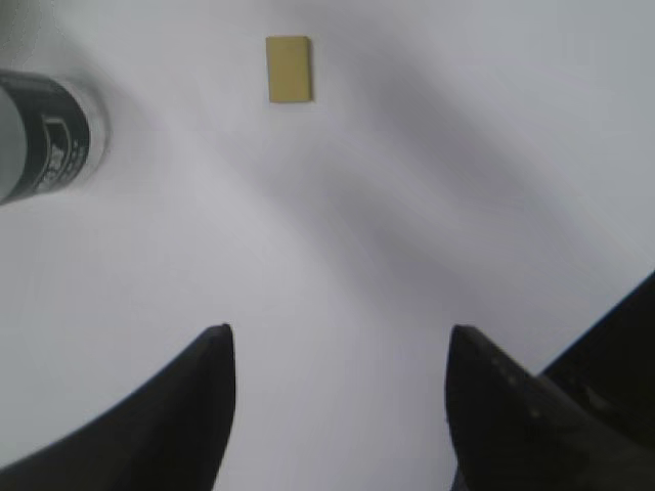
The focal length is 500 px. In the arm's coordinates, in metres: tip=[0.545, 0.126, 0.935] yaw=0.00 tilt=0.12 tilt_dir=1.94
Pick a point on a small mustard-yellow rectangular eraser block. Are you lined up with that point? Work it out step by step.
Small mustard-yellow rectangular eraser block: at (288, 51)
Where the gripper would land: (346, 212)
Gap right in the picture ≈ -0.029 m
Gap up in the picture ≈ 0.082 m
Picture right, in the arm's axes = (cos(yaw), sin(yaw)) = (cos(0.00), sin(0.00)) = (1.000, 0.000)
Picture up, in the arm's axes = (-sin(yaw), cos(yaw)) = (0.000, 1.000)
Move = gap right × picture right + gap up × picture up = -0.029 × (1.000, 0.000) + 0.082 × (0.000, 1.000) = (-0.029, 0.082) m
Target = tip + move = (0.545, 0.126) + (-0.029, 0.082) = (0.516, 0.208) m
Distance to move = √((-0.029)² + 0.082²) = 0.087 m
Lined up (within 0.02 m)? 0.087 ≥ 0.02, so no
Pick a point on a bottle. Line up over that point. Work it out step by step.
Bottle: at (53, 120)
Where the gripper would land: (346, 212)
Gap right in the picture ≈ -0.123 m
Gap up in the picture ≈ 0.051 m
Picture right, in the arm's axes = (cos(yaw), sin(yaw)) = (cos(0.00), sin(0.00)) = (1.000, 0.000)
Picture up, in the arm's axes = (-sin(yaw), cos(yaw)) = (0.000, 1.000)
Move = gap right × picture right + gap up × picture up = -0.123 × (1.000, 0.000) + 0.051 × (0.000, 1.000) = (-0.123, 0.051) m
Target = tip + move = (0.545, 0.126) + (-0.123, 0.051) = (0.422, 0.177) m
Distance to move = √((-0.123)² + 0.051²) = 0.133 m
Lined up already (within 0.02 m)? 0.133 ≥ 0.02, so no
